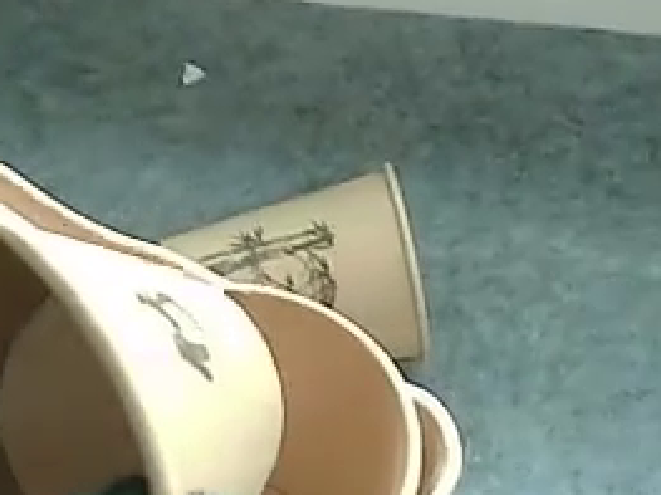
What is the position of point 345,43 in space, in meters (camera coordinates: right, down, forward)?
(0.007, -0.095, 0.533)

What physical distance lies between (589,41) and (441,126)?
0.086 meters

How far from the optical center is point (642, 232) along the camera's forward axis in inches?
18.44

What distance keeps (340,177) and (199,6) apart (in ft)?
0.417

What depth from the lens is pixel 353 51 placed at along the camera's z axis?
531 mm

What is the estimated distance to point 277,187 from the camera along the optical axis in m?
0.483

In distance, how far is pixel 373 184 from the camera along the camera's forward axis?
40.2cm

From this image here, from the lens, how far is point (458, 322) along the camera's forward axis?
44.2 cm

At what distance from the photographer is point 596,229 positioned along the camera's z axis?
18.47 inches

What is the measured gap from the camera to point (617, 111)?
507 millimetres

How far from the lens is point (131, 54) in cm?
53.1

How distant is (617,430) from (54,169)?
10.05 inches

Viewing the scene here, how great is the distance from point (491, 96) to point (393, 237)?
154 millimetres

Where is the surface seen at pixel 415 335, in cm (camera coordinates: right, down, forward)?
(2.8, 2.9, 37.7)

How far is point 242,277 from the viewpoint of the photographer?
39.0cm

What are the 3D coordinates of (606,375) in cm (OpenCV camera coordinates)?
(10.2, 4.8, 42.8)
